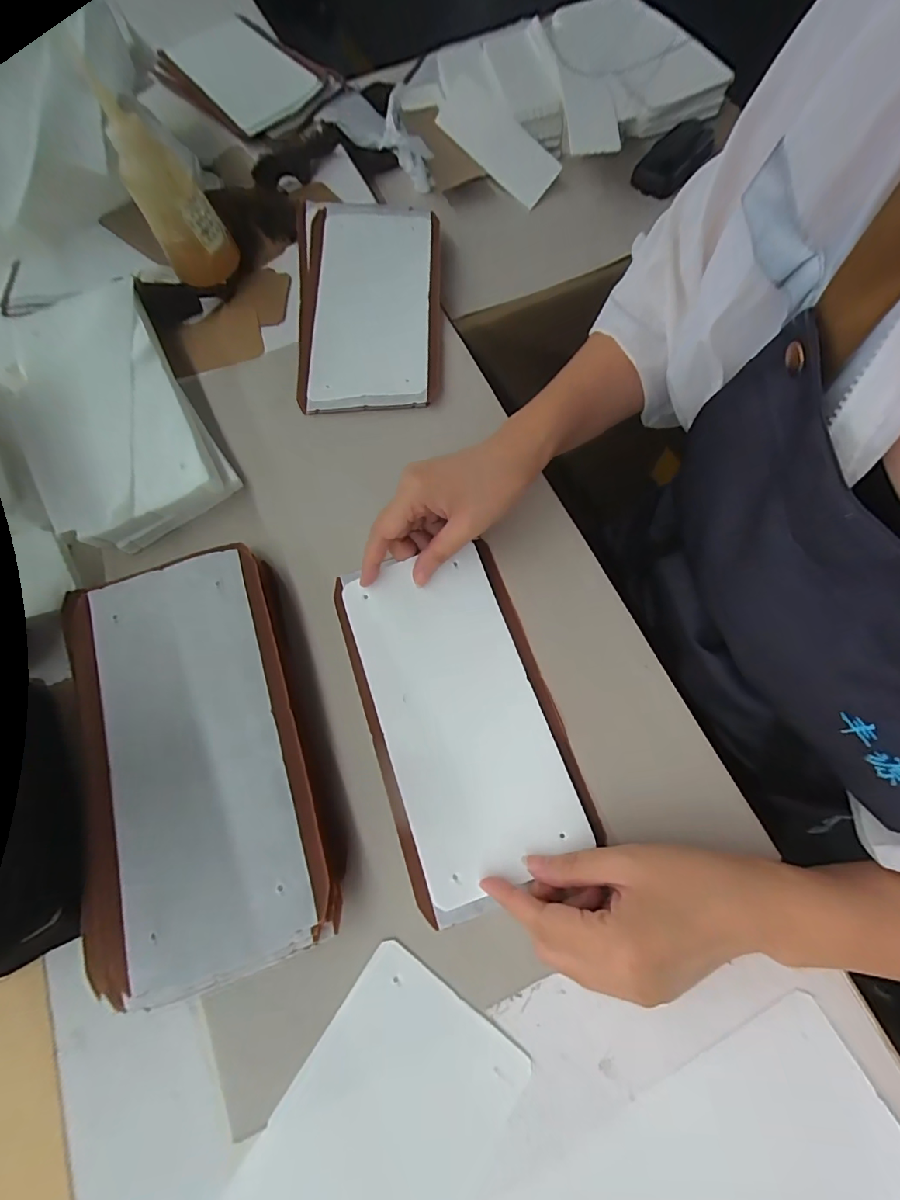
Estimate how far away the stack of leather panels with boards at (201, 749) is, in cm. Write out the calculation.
Endpoints: (130, 576), (222, 986)
True size ≈ 28.5 cm
Size in pixels = √((222 − 130)² + (986 − 576)²) = 420 px
Focal length ≈ 460 px
Distance from the camera = focal length × true size / size in pixels = 460 × 28.5 / 420 = 31.2 cm
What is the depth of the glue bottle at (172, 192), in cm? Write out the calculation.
Endpoints: (89, 72), (218, 287)
True size ≈ 23.2 cm
Size in pixels = √((218 − 89)² + (287 − 72)²) = 251 px
Distance from the camera = focal length × true size / size in pixels = 460 × 23.2 / 251 = 42.5 cm
